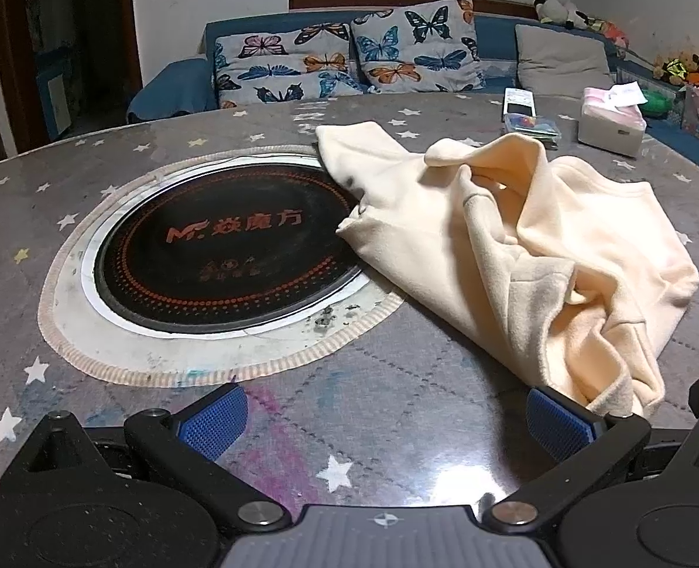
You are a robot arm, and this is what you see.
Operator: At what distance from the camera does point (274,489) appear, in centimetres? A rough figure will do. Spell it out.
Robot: Seventeen centimetres
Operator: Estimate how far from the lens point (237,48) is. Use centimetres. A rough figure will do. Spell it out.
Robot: One hundred seventy centimetres
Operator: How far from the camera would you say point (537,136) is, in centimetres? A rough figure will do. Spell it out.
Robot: Forty-five centimetres
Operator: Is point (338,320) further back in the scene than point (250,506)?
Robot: Yes
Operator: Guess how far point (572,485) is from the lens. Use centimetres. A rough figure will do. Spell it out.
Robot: Six centimetres
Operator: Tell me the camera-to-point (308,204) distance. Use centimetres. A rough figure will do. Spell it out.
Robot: Thirty-seven centimetres
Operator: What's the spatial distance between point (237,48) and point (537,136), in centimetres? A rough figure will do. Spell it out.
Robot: One hundred sixty-nine centimetres
